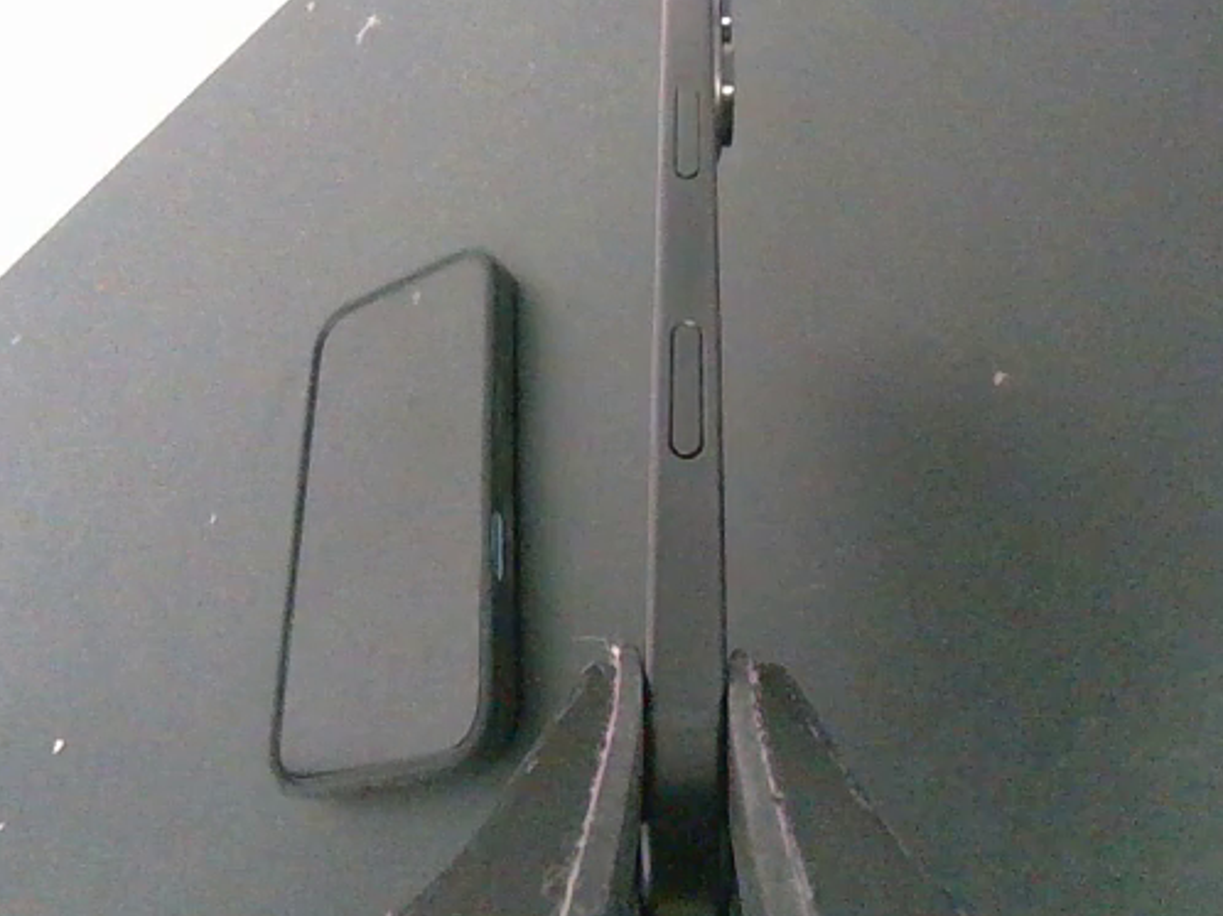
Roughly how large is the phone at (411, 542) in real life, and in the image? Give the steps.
Real size ≈ 15.0 cm
Edges: (387, 783), (439, 263)
Size in the image = √((439 - 387)² + (783 - 263)²) = 523 px
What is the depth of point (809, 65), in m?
0.271
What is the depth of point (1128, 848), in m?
0.162
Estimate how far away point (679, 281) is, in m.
0.107
